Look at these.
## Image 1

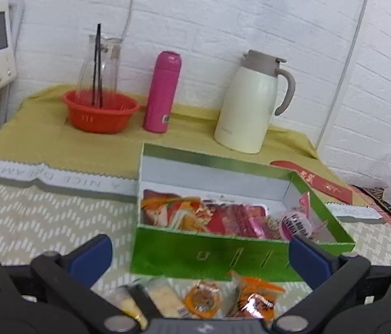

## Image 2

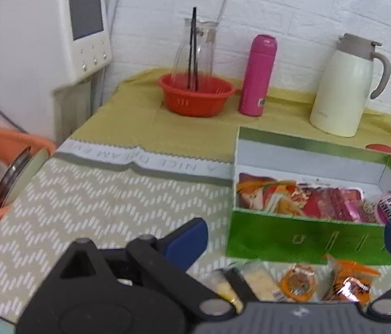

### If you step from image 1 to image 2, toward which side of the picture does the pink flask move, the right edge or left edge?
Right edge.

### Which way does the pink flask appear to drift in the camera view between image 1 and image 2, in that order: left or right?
Right.

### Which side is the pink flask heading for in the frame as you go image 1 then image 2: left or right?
Right.

